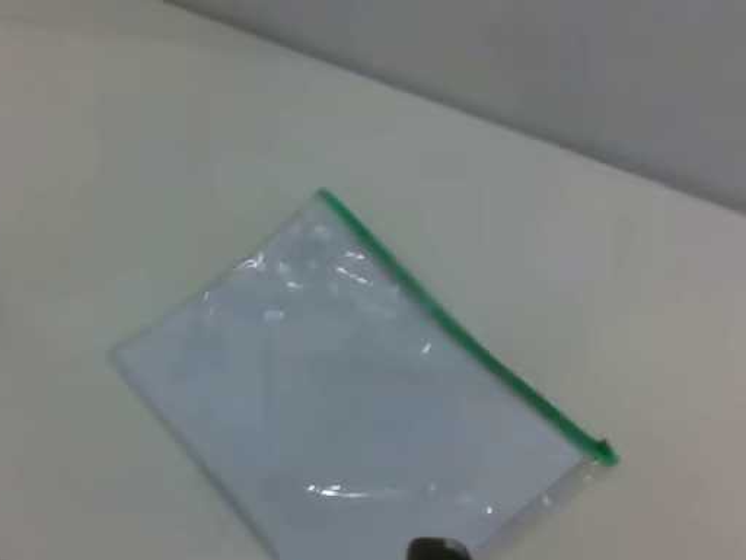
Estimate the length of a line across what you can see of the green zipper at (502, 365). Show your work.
True span ≈ 29.9 cm
Edge pixels: (339, 218), (612, 464)
Apparent span = √((612 − 339)² + (464 − 218)²) = 367 px
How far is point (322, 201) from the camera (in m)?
0.776
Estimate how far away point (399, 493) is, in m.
0.620
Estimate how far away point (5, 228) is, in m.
0.791
